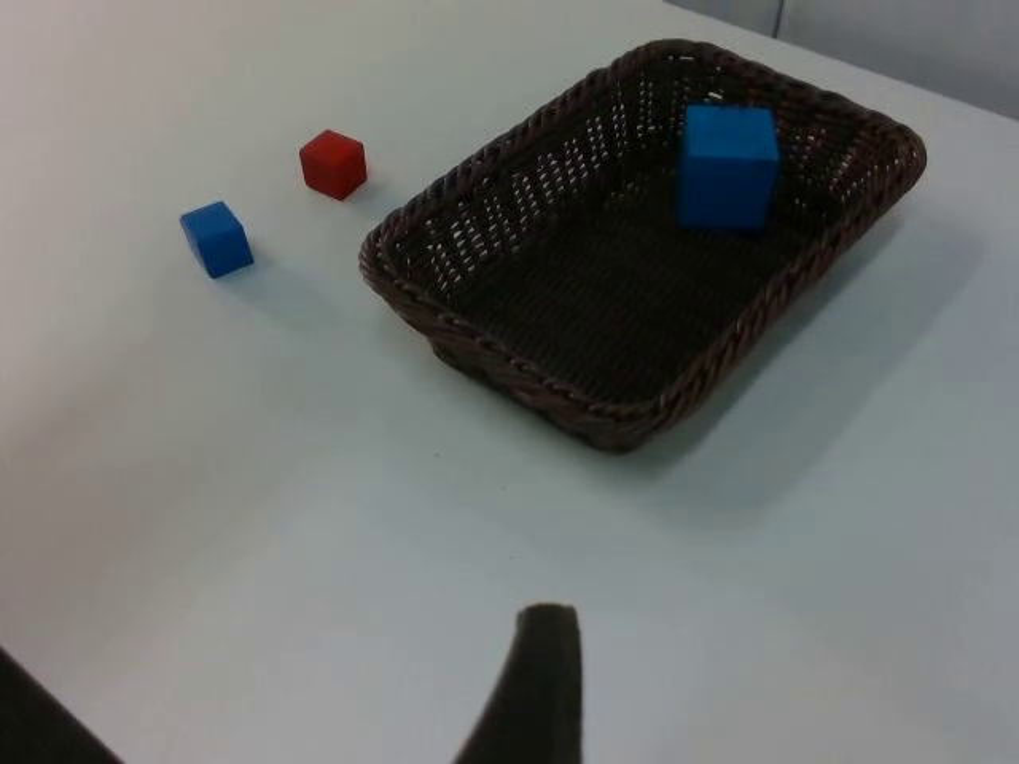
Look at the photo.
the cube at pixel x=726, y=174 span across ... 5 cm
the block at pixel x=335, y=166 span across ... 4 cm
